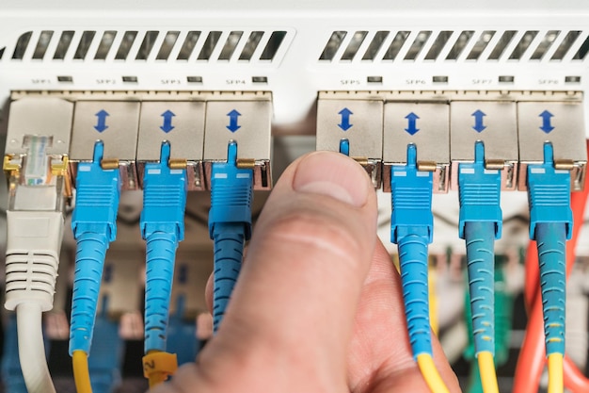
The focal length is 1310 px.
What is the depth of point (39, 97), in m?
0.29
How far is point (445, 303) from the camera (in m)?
0.37
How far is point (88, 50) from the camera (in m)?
0.28
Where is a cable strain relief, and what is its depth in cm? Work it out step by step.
Position in the image: (482, 283)
Edge pixels: (479, 222), (485, 351)
Span in the image = sqrt((485 - 479)**2 + (351 - 222)**2) = 129 px
Actual span ~ 2.7 cm
Distance = focal length * actual span / span in the image = 1310 * 2.7 / 129 = 27.4 cm
